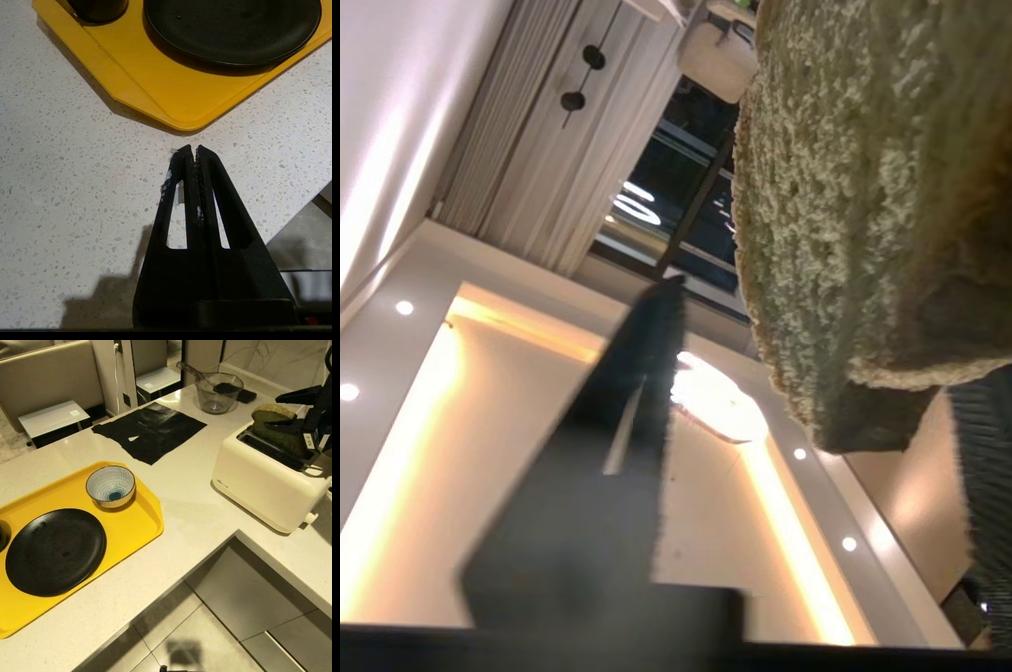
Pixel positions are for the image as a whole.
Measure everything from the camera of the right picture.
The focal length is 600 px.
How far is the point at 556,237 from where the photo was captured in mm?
4303

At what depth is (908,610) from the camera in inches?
125.70

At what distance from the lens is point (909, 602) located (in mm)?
3203

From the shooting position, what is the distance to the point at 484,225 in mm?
4288

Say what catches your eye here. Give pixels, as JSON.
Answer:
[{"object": "bread", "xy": [902, 186]}]
